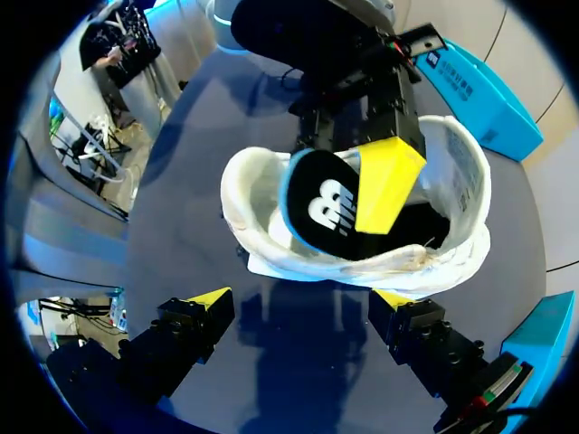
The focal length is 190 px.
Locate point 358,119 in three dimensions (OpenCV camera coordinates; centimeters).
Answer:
(8.9, -16.1, 25.9)

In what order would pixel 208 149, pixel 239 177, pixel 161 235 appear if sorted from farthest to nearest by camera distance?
pixel 208 149 > pixel 161 235 > pixel 239 177

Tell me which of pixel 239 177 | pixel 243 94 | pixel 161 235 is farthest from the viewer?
pixel 243 94

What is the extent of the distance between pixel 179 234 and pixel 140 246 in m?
0.08

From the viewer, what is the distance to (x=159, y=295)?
18.6 centimetres

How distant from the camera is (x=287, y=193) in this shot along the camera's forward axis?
0.09m

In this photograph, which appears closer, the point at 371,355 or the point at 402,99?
the point at 402,99

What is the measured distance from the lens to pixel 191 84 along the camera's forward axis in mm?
322

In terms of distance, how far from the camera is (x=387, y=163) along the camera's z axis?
0.229ft

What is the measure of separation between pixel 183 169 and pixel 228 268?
0.17 meters

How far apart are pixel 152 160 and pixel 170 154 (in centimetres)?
4.6

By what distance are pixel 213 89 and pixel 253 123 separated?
0.18 meters

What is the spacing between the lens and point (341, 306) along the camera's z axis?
184 mm

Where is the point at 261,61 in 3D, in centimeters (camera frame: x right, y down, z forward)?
(-10.0, -39.1, 33.3)

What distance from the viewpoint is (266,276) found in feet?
0.64

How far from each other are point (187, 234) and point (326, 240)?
0.19 metres

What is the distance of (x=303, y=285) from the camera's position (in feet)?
0.63

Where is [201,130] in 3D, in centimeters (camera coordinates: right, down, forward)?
(-17.0, -15.5, 26.3)

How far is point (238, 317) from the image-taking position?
182 millimetres

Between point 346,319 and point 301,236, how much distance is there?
0.14 metres

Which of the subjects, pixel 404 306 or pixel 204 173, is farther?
pixel 204 173

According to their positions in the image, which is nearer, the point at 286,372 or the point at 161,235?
the point at 286,372

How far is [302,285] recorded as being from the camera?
0.630 ft
